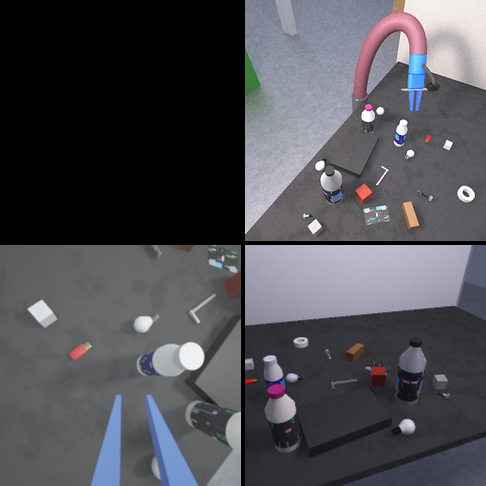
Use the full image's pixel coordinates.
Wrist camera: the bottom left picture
Prompt: Would you say the bulb at (x=145, y=323) sits under 15 centimeters away from the camera?
Response: no

Prompt: The block at (x=43, y=313) is how far from the camera, in centimeters? Reply in plain English.
Response: The camera is 22.7 centimeters from the block at (x=43, y=313).

Prompt: From the camera, how far is the bottle at (x=171, y=360), in centimeters? Reply in plain English.
Response: About 16.3 centimeters.

